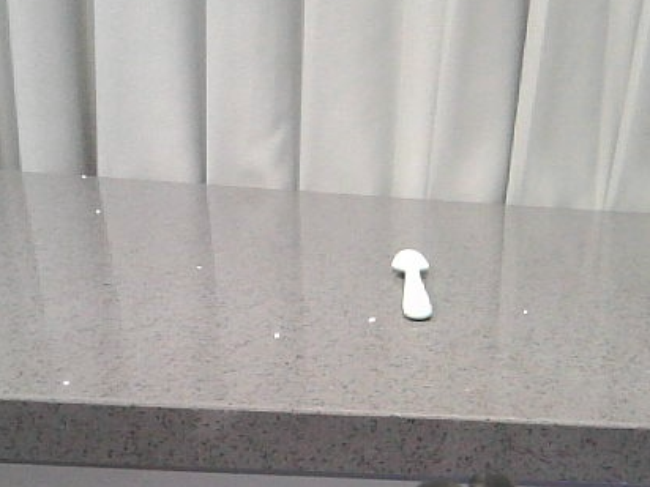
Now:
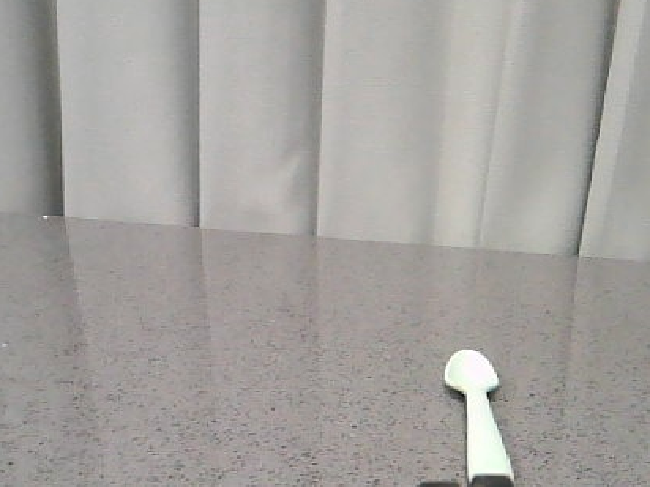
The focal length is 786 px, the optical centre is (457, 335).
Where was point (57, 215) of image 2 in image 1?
[92, 175]
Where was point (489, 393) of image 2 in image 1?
[422, 272]
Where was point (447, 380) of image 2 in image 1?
[393, 266]
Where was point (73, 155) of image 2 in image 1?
[105, 128]
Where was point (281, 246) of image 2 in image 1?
[272, 198]
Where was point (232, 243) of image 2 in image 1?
[233, 196]
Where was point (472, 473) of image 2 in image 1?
[404, 311]
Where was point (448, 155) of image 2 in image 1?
[401, 127]
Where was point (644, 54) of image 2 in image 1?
[548, 47]
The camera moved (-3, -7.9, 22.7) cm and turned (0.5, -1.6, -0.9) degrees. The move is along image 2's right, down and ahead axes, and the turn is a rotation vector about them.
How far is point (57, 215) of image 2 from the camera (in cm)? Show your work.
Same point in image 1: (92, 175)
Lens distortion: small
Without the rotation = (92, 175) rotated by (-0.5, 1.6, 0.9) degrees = (121, 179)
Shift in x = 121 - 57 = 64 px
Pixels from centre = 121 - 457 = -336 px
Depth = (focal length * move right - pixels from centre * move ahead) / shift = (786 * (-3) - (-336) * 22.7) / 64 = (-2358 - (-7627.2)) / 64 = 5269.2 / 64 = 82.3 cm
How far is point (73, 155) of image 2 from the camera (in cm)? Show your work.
Same point in image 1: (105, 128)
Lens distortion: small
Without the rotation = (105, 128) rotated by (-0.5, 1.6, 0.9) degrees = (135, 132)
Shift in x = 135 - 73 = 62 px
Pixels from centre = 135 - 457 = -322 px
Depth = (focal length * move right - pixels from centre * move ahead) / shift = (786 * (-3) - (-322) * 22.7) / 62 = (-2358 - (-7309.4)) / 62 = 4951.4 / 62 = 79.9 cm
